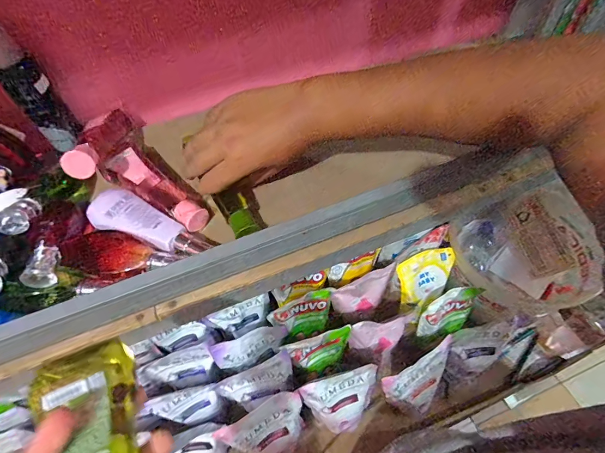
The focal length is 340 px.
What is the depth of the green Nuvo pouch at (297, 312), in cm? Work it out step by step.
Edge pixels: (269, 321), (333, 289)
True size ≈ 13.7 cm
Size in pixels = √((333 − 269)² + (321 − 289)²) = 72 px
Distance from the camera = focal length × true size ÷ size in pixels = 340 × 13.7 ÷ 72 = 64.7 cm
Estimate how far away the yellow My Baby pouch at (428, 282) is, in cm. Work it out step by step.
Edge pixels: (421, 251), (421, 307)
True size ≈ 11.0 cm
Size in pixels = 307 − 251 = 56 px
Distance from the camera = focal length × true size ÷ size in pixels = 340 × 11.0 ÷ 56 = 66.8 cm
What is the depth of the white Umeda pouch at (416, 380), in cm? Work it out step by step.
Edge pixels: (381, 386), (452, 340)
True size ≈ 14.8 cm
Size in pixels = √((452 − 381)² + (386 − 340)²) = 85 px
Distance from the camera = focal length × true size ÷ size in pixels = 340 × 14.8 ÷ 85 = 59.2 cm
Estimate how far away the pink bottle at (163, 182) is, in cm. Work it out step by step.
Edge pixels: (115, 155), (213, 216)
True size ≈ 14.1 cm
Size in pixels = √((213 − 115)² + (216 − 155)²) = 115 px
Distance from the camera = focal length × true size ÷ size in pixels = 340 × 14.1 ÷ 115 = 41.7 cm
